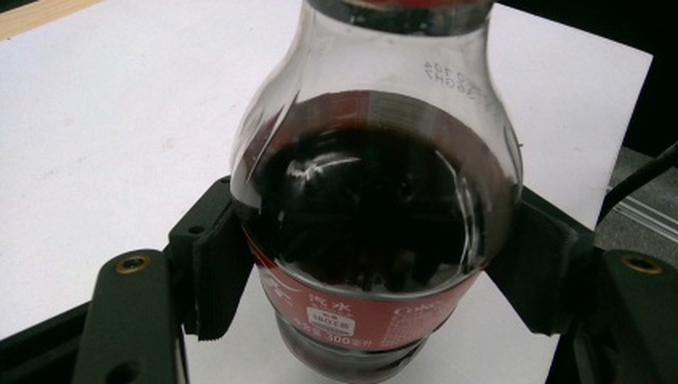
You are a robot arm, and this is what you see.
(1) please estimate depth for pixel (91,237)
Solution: 20.9 centimetres
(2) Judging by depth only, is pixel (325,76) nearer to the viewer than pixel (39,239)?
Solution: Yes
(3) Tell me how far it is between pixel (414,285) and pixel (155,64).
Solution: 32.5 centimetres
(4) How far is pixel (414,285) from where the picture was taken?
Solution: 6.9 centimetres
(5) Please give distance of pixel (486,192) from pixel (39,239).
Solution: 25.2 centimetres
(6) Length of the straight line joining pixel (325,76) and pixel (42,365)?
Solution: 7.1 centimetres
